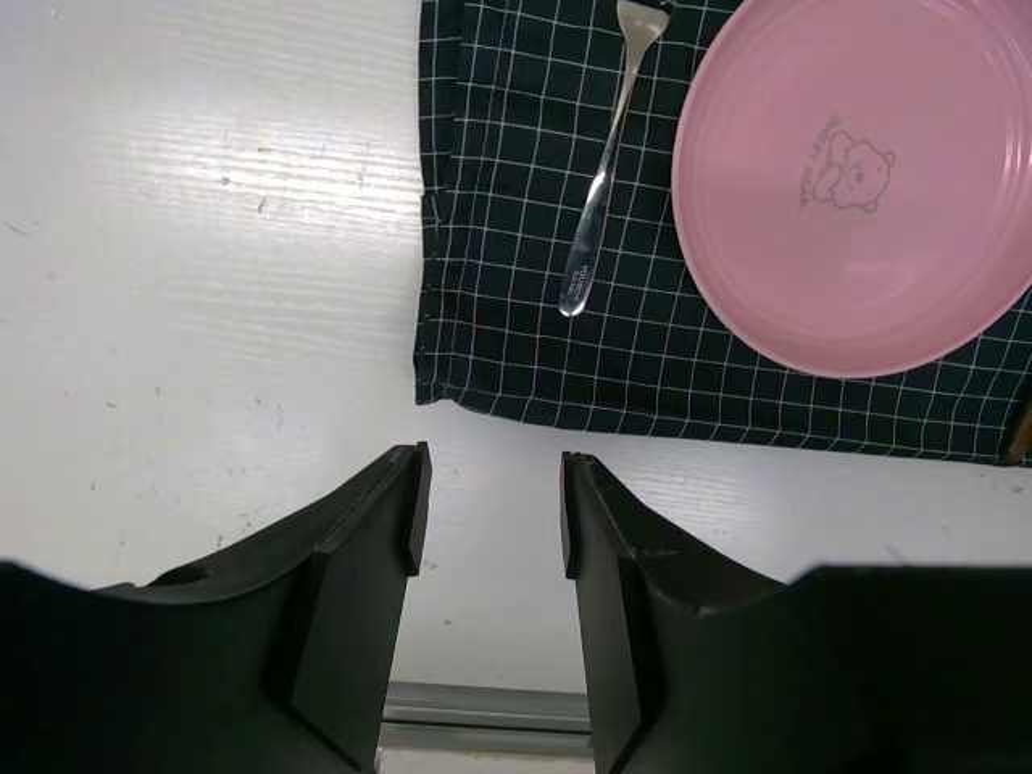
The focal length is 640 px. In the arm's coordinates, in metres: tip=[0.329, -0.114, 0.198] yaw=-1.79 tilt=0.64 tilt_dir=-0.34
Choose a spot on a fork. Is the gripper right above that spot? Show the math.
Fork: at (650, 28)
Spot straight below the gripper: (474, 342)
Gap right in the picture ~ 0.082 m
Gap up in the picture ~ 0.144 m
Picture right, in the arm's axes = (cos(yaw), sin(yaw)) = (cos(-1.79), sin(-1.79)) = (-0.217, -0.976)
Picture up, in the arm's axes = (-sin(yaw), cos(yaw)) = (0.976, -0.217)
Move = gap right * picture right + gap up * picture up = 0.082 * (-0.217, -0.976) + 0.144 * (0.976, -0.217) = (0.123, -0.111) m
Goal = tip + move = (0.329, -0.114) + (0.123, -0.111) = (0.452, -0.225) m
Length of the move = sqrt(0.123**2 + (-0.111)**2) = 0.166 m
Lined up (within 0.02 m)? 0.166 >= 0.02, so no
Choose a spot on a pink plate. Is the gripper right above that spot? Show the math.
Pink plate: at (855, 149)
Spot straight below the gripper: (474, 342)
Gap right in the picture ~ 0.187 m
Gap up in the picture ~ 0.095 m
Picture right, in the arm's axes = (cos(yaw), sin(yaw)) = (cos(-1.79), sin(-1.79)) = (-0.217, -0.976)
Picture up, in the arm's axes = (-sin(yaw), cos(yaw)) = (0.976, -0.217)
Move = gap right * picture right + gap up * picture up = 0.187 * (-0.217, -0.976) + 0.095 * (0.976, -0.217) = (0.052, -0.203) m
Goal = tip + move = (0.329, -0.114) + (0.052, -0.203) = (0.381, -0.317) m
Length of the move = sqrt(0.052**2 + (-0.203)**2) = 0.210 m
Lined up (within 0.02 m)? 0.210 >= 0.02, so no
